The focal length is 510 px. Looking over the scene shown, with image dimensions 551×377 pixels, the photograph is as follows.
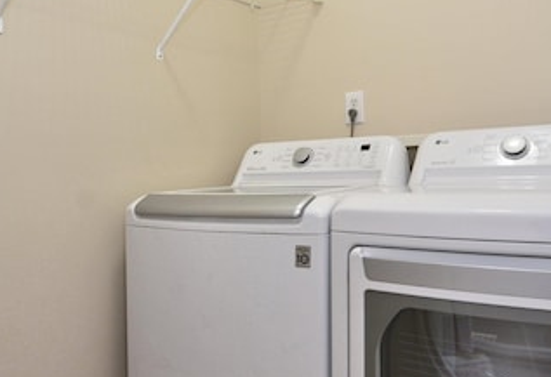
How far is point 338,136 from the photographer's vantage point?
6.38ft

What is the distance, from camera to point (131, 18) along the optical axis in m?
1.48

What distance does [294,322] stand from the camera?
1.11 metres

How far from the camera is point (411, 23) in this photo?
1.77 m

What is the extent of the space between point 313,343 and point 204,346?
30 cm

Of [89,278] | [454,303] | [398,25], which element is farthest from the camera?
[398,25]

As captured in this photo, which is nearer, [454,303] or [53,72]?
[454,303]

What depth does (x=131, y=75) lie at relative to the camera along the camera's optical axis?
149 cm

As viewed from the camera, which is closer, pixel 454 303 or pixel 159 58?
pixel 454 303

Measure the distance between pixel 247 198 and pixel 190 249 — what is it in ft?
0.67

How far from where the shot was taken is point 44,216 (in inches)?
49.6

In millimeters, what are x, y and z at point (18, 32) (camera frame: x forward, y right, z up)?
(1176, -635, 386)

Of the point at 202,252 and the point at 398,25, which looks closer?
the point at 202,252

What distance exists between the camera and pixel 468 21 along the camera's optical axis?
1.68m

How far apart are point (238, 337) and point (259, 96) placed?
1.17 meters

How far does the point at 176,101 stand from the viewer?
166 cm

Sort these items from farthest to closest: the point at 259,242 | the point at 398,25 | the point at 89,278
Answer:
1. the point at 398,25
2. the point at 89,278
3. the point at 259,242

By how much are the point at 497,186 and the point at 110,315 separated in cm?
108

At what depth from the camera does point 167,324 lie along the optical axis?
1312 mm

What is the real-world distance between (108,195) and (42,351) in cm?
43

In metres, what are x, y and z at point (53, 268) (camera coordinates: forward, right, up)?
(1.29, -0.57, -0.20)

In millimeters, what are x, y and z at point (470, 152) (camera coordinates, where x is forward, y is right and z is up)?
(1423, 519, 105)

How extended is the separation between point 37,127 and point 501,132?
3.99 ft
